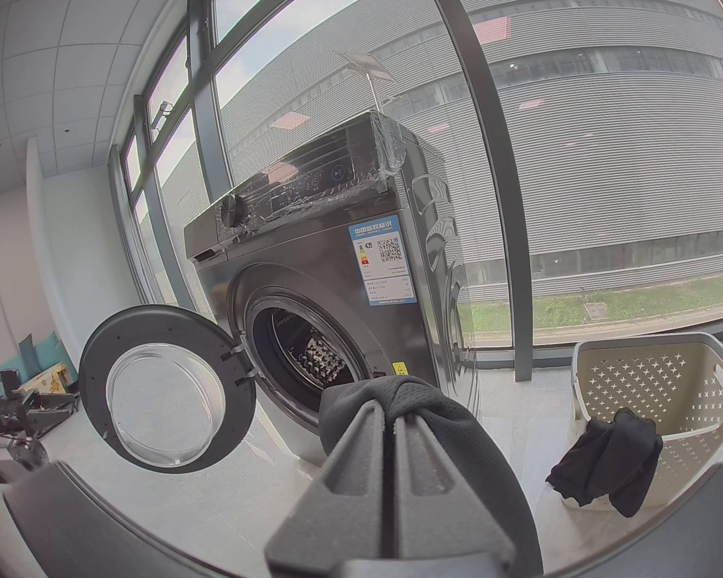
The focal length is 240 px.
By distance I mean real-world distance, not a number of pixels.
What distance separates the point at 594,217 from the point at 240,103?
1849mm

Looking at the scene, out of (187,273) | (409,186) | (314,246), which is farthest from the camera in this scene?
(187,273)

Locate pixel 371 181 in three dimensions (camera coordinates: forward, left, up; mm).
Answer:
(251, -10, 119)

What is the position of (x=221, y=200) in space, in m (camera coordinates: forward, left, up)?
(0.423, 0.278, 0.170)

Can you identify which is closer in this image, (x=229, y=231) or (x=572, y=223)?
(x=229, y=231)

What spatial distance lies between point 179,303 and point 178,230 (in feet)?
2.701

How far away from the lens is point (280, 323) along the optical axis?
0.662 meters

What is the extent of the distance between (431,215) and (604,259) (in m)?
0.785

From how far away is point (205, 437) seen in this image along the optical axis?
1.653ft

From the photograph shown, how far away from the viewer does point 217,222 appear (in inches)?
17.32

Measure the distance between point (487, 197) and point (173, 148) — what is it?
2520 millimetres

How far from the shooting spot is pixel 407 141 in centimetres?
30.2

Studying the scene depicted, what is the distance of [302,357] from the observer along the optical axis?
2.259ft

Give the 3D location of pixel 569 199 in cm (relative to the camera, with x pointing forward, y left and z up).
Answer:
(60.0, -69.3, 29.8)

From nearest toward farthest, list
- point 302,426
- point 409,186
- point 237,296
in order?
point 409,186, point 237,296, point 302,426

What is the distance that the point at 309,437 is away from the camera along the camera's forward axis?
2.033 ft

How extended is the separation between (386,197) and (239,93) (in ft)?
5.192

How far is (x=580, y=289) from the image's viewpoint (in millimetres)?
682

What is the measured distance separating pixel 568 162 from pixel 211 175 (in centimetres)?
179.1

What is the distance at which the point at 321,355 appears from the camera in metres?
0.708

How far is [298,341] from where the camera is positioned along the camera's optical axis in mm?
723

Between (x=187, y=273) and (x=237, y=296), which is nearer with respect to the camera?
(x=237, y=296)

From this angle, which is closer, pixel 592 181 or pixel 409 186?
pixel 409 186
